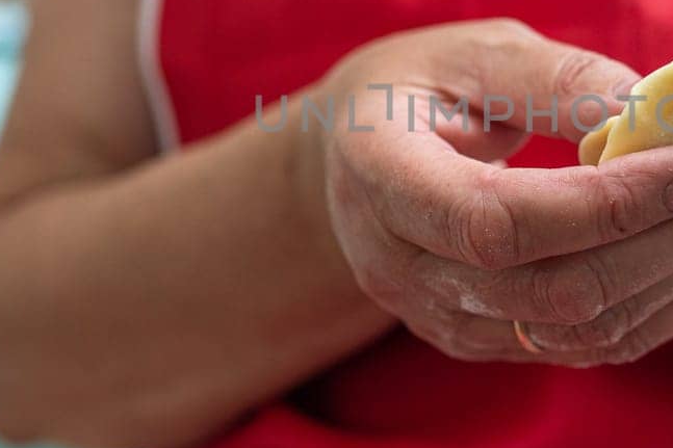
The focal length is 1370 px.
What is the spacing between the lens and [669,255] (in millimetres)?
367

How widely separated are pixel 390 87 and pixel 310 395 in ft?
0.81

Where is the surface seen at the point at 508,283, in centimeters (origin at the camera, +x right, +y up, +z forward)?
(5, -2, 39)

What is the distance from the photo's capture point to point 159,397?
2.14ft

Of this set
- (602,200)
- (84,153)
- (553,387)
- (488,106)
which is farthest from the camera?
(84,153)

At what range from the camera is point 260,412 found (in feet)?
2.13

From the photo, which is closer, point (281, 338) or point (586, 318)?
point (586, 318)

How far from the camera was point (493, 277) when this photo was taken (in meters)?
0.39

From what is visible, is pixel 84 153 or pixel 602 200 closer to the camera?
pixel 602 200

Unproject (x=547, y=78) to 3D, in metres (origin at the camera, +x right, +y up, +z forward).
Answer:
(0.06, 0.04, 0.40)

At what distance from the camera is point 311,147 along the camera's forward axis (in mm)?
517

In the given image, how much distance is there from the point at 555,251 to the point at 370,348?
260mm

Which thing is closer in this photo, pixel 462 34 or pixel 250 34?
pixel 462 34

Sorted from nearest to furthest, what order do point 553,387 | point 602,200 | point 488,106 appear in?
point 602,200 < point 488,106 < point 553,387

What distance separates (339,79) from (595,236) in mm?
156

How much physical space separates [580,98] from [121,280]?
0.30 meters

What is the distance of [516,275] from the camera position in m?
0.39

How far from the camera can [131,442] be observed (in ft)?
2.22

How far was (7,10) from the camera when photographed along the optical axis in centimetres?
211

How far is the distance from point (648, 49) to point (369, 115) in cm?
14

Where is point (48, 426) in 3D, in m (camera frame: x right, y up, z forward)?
(-0.14, -0.10, 0.70)

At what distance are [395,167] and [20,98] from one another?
365 mm

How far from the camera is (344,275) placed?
1.81 feet
